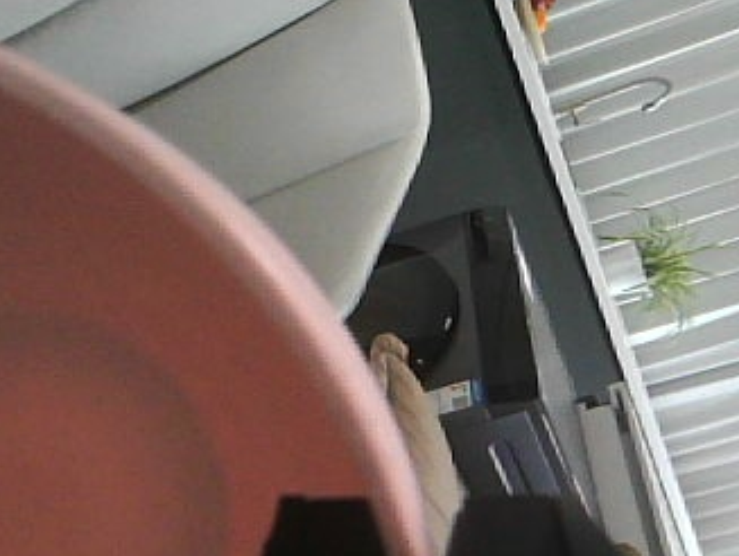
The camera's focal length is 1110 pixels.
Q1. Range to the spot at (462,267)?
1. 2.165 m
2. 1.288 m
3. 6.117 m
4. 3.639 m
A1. 1. 2.165 m

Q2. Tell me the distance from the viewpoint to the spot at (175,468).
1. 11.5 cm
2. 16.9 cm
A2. 2. 16.9 cm

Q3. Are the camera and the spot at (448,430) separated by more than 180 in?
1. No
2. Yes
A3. 1. No

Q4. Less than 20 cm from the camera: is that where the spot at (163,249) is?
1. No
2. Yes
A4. 2. Yes

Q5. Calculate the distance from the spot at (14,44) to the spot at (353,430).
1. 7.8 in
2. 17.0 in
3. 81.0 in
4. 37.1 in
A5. 4. 37.1 in

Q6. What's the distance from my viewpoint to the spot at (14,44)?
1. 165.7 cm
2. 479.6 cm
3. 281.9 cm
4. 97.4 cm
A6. 4. 97.4 cm

